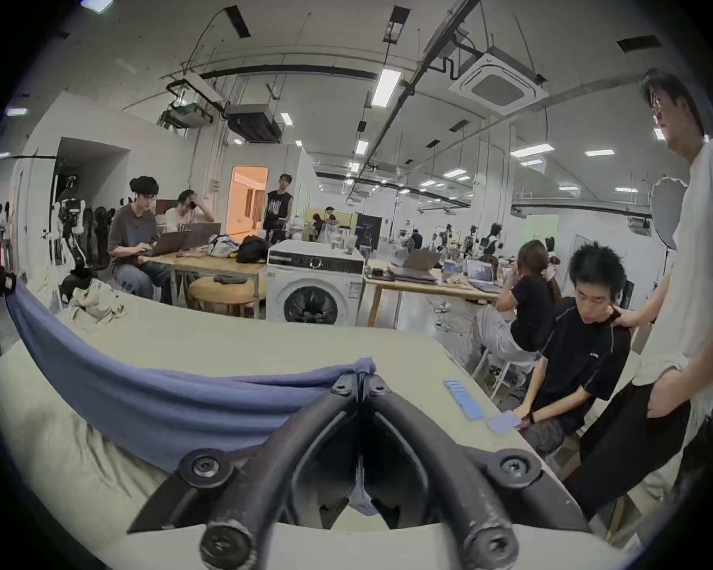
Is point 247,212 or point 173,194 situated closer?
point 173,194

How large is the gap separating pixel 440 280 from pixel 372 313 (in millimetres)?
527

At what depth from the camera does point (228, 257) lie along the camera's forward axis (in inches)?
51.51

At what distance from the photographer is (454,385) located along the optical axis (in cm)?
67.6

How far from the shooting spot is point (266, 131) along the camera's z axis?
13.877 feet

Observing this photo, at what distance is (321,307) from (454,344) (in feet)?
4.96

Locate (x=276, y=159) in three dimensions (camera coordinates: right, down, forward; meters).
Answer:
(-2.189, -3.395, 5.140)

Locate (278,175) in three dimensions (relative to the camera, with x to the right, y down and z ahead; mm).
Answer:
(-2133, -2957, 5268)

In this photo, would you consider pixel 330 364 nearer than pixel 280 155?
Yes

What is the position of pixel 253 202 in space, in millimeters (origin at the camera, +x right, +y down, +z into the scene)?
(-2872, -2304, 5476)

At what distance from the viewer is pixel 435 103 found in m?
4.54

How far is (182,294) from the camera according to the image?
149.6 cm

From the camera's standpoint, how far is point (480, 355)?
1424 mm

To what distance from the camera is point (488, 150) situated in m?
4.76

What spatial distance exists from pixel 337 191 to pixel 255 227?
3140 mm

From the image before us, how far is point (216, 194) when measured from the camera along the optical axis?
4972 millimetres

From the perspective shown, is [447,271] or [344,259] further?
[447,271]

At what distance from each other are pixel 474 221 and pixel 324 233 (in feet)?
13.76

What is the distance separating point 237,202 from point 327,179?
317.0cm

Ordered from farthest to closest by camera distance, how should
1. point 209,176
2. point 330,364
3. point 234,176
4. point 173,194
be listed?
point 234,176
point 209,176
point 173,194
point 330,364

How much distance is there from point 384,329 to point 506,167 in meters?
6.65

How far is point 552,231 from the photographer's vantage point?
3.08 m

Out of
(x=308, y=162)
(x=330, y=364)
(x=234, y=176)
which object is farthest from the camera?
(x=308, y=162)
